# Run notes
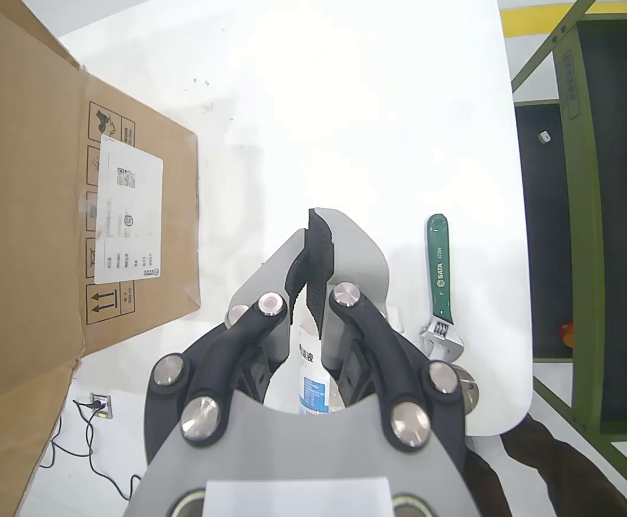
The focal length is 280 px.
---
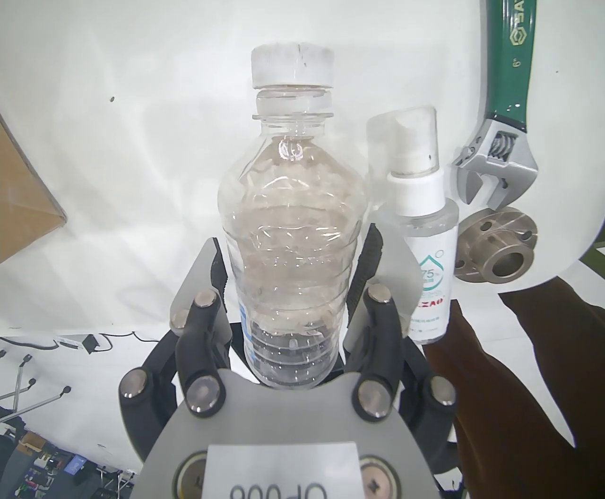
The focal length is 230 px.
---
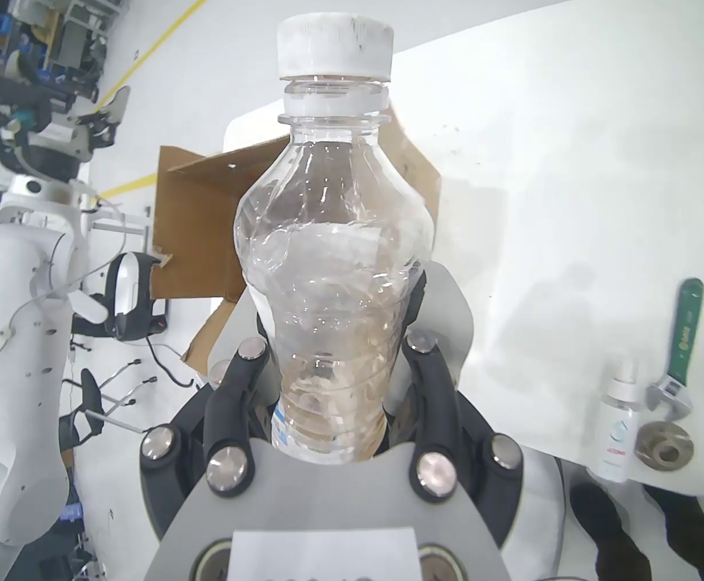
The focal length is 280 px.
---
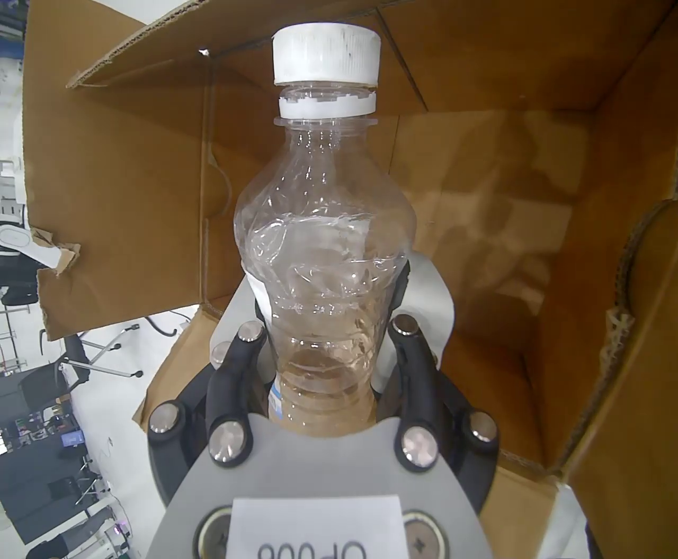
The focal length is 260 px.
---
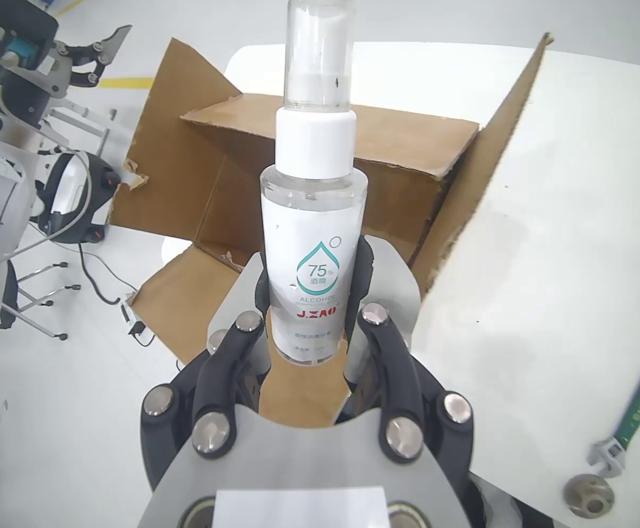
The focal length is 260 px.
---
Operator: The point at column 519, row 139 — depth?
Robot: 34.5 cm.
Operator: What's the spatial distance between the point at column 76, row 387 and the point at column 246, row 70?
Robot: Close to 267.6 cm.
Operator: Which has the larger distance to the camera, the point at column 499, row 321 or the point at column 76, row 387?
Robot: the point at column 76, row 387
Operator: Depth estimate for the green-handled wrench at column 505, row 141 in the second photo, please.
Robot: Its depth is about 10.6 cm.
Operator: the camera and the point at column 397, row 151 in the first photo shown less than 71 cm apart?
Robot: yes
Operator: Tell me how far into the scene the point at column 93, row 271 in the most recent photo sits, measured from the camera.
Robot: Close to 194.5 cm.
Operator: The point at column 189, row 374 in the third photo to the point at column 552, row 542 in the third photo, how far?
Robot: They're about 222.7 cm apart.
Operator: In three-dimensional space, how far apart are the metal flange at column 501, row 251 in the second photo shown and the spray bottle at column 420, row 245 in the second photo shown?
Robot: ~6.2 cm
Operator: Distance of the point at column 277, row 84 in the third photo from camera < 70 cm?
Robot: no
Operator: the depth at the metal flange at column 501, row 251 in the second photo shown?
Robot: Close to 12.7 cm.
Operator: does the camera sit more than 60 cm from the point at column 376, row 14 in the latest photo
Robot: yes
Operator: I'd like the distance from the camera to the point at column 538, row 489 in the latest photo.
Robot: 30.1 cm, roughly.
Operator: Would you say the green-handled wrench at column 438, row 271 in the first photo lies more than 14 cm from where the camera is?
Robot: yes
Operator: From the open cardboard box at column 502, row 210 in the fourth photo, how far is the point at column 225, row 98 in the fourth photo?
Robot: Somewhere around 28.3 cm.
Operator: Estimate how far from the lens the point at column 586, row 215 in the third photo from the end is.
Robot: The point at column 586, row 215 in the third photo from the end sits about 32.9 cm away.
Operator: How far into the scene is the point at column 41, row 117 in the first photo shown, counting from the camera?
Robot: It's roughly 16.9 cm from the lens.
